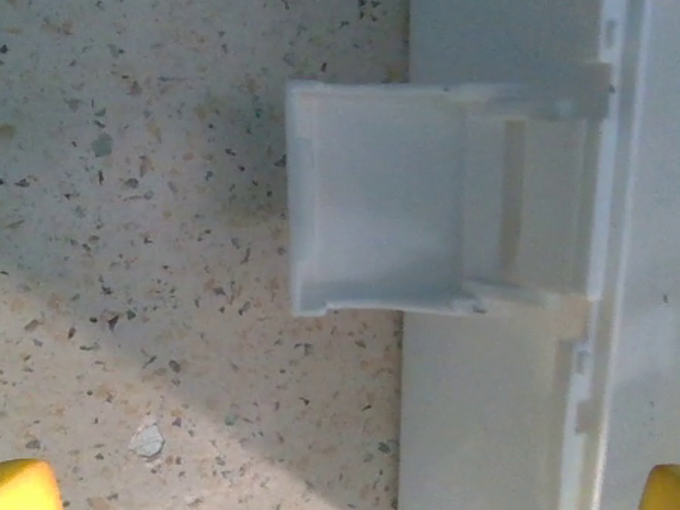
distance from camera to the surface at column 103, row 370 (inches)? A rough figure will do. It's 5 in away.
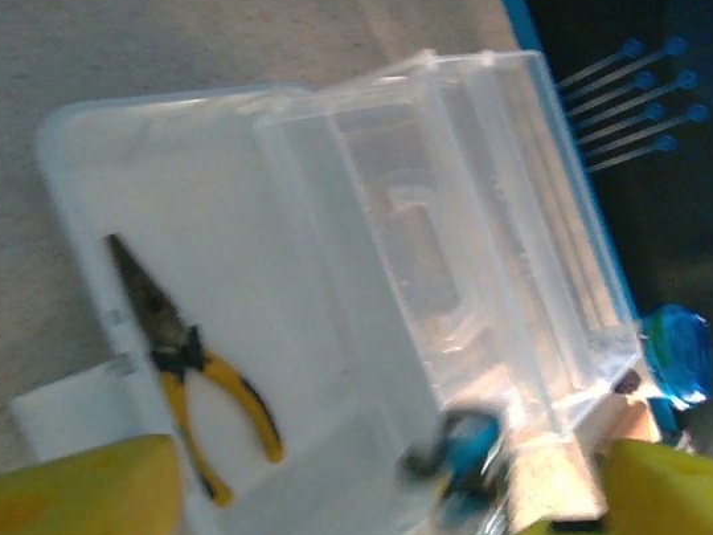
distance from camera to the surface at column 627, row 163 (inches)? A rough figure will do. It's 23 in away.
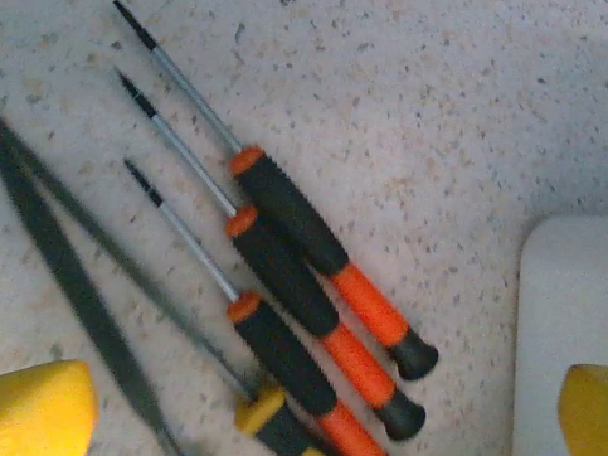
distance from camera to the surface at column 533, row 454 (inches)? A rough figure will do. It's 7 in away.
